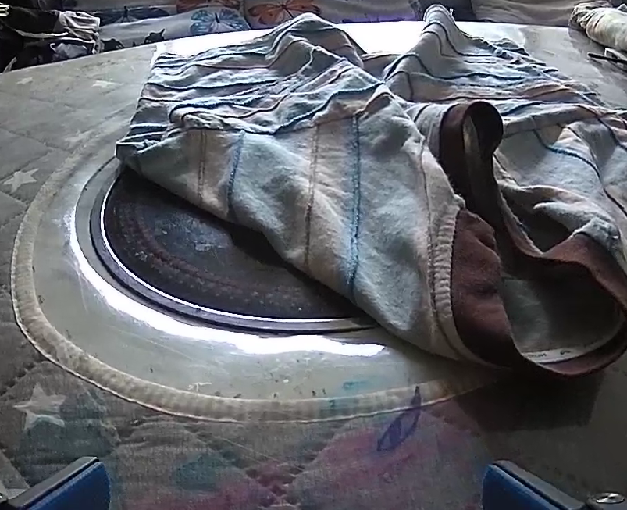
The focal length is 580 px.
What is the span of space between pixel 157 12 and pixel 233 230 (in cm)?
163.9

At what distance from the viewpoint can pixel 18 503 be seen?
3.73 inches

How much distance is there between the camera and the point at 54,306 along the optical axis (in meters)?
0.24

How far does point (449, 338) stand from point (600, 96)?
365mm

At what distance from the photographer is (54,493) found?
0.11 metres

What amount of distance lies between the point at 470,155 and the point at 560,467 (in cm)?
15.8

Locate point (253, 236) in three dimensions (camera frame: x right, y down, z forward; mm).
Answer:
(-29, -9, 281)

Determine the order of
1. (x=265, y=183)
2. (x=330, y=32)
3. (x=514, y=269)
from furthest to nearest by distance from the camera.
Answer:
(x=330, y=32) > (x=265, y=183) > (x=514, y=269)

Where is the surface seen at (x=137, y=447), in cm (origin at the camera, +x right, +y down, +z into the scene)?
(-5.8, 6.2, 17.7)

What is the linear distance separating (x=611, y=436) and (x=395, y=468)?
80mm

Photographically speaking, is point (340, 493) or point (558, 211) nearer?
point (340, 493)

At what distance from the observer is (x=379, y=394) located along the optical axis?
0.20 m

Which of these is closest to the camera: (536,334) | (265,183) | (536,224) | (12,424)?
(12,424)

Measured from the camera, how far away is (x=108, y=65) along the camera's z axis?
52.2 cm

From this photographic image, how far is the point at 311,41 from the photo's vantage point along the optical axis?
0.46 meters

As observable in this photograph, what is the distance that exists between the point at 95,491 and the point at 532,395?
14.9 cm

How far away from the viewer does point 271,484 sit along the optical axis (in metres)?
0.17

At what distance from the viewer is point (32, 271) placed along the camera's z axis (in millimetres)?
260

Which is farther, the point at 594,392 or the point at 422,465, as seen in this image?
the point at 594,392

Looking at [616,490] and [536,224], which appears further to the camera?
[536,224]

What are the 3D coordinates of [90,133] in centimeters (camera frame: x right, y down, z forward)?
(-15.5, -8.8, 38.2)

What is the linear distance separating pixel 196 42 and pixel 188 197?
0.33m

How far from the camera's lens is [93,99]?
446 mm
